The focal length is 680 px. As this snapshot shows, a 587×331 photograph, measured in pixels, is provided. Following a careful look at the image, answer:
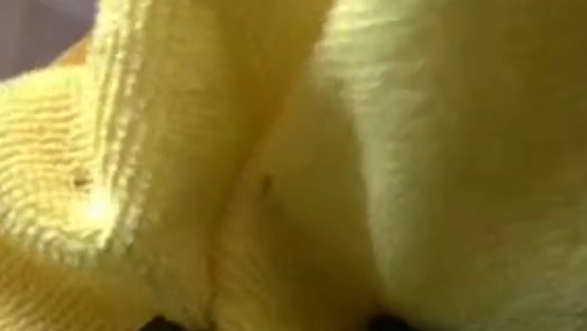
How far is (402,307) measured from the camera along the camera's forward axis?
9.1cm

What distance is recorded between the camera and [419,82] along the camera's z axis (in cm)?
8.1

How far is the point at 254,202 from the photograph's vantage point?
95 mm

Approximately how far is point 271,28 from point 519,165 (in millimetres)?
36

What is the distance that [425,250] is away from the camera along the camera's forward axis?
0.283ft

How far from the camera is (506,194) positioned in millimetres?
84

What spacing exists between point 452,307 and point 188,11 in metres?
0.051

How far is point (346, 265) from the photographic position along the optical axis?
0.095 meters

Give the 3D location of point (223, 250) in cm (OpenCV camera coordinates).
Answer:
(-1.0, 1.2, 9.3)

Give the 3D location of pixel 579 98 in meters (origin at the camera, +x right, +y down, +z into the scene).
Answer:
(0.032, -0.007, 0.082)

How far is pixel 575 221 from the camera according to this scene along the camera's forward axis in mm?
82

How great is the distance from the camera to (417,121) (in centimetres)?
8.2

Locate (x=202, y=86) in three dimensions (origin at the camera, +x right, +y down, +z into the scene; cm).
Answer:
(-1.2, -1.0, 8.9)

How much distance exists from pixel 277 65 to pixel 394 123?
0.065ft

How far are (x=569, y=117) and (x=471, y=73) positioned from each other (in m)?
0.013

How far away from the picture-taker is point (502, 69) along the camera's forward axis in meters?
0.081
